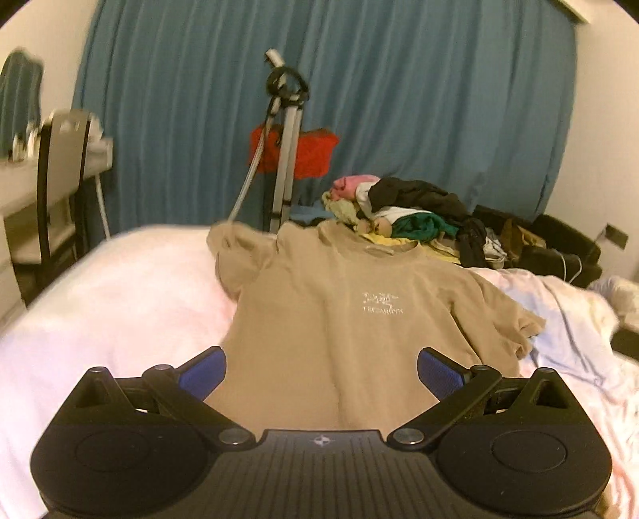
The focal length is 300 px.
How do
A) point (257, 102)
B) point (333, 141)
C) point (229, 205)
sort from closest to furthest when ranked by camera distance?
point (333, 141), point (257, 102), point (229, 205)

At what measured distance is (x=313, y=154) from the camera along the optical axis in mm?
1118

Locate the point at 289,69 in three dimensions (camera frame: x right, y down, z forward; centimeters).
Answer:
(-10.6, -72.9, 85.8)

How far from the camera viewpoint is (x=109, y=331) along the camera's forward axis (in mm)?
267

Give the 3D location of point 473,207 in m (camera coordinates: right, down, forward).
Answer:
(0.882, -0.395, 1.516)

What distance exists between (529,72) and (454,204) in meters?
1.168

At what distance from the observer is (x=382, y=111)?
1365 mm

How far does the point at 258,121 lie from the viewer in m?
1.329

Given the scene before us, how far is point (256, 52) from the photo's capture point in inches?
45.70

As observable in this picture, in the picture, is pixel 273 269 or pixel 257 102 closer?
pixel 273 269

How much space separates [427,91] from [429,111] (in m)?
0.116

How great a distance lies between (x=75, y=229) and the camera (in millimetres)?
1001

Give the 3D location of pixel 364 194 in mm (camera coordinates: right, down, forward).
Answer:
(193, -356, 1245)

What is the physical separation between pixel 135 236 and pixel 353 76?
1344 millimetres

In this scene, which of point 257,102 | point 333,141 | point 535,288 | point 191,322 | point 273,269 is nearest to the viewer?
point 191,322

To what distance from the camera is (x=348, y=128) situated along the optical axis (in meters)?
1.400

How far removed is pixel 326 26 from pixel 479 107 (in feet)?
2.999

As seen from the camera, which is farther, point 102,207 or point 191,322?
point 102,207

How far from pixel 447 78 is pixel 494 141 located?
17.13 inches

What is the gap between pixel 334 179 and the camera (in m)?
1.503

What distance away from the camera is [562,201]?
1435 millimetres

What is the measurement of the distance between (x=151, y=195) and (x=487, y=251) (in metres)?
1.767

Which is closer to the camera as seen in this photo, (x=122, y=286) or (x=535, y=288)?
(x=122, y=286)
